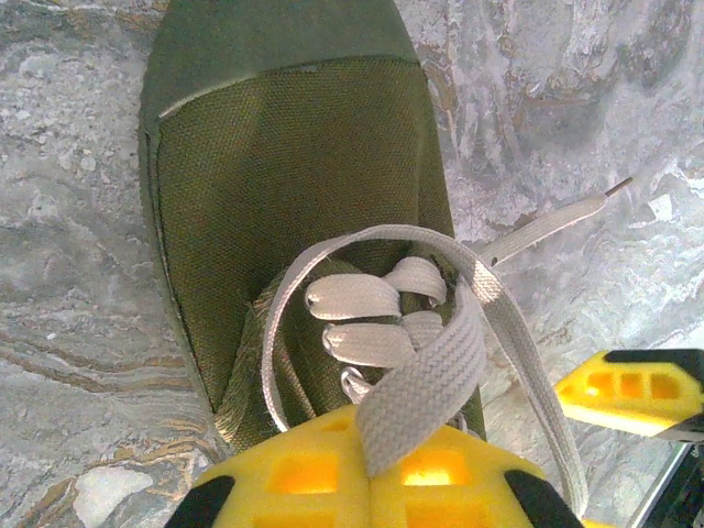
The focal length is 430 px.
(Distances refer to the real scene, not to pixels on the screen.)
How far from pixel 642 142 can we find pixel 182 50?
0.972ft

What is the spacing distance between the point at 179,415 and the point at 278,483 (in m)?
0.09

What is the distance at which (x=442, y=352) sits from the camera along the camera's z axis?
0.230 ft

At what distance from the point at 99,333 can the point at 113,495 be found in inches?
2.10

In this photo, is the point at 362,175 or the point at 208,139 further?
the point at 362,175

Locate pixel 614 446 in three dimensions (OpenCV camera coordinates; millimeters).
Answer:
(183, 129, 304)

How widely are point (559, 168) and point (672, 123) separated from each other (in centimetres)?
13.7

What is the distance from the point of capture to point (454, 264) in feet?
0.38

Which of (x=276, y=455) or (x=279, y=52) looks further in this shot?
(x=279, y=52)

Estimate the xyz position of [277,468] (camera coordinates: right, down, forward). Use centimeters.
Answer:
(-1.3, 3.2, 6.8)

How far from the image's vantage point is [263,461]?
6.7cm

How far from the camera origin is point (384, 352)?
9.9 cm

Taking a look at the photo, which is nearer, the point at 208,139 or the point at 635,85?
the point at 208,139

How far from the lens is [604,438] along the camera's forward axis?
29.6 cm

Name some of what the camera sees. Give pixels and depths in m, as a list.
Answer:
- olive shoe (275, 165): 0.121 m
- worktop (66, 274): 0.125 m

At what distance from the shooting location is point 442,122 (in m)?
0.19

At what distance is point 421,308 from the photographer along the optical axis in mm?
112

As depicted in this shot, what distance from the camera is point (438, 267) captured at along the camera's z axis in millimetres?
116
